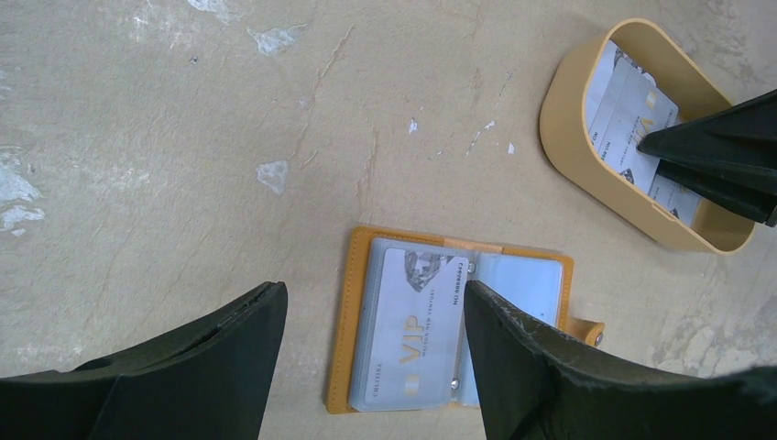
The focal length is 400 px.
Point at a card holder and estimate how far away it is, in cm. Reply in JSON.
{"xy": [387, 334], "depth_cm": 21.3}
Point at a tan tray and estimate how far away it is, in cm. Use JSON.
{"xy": [718, 234], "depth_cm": 30.3}
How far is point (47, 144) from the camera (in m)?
0.169
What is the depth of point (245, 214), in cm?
19.9
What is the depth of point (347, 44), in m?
0.217
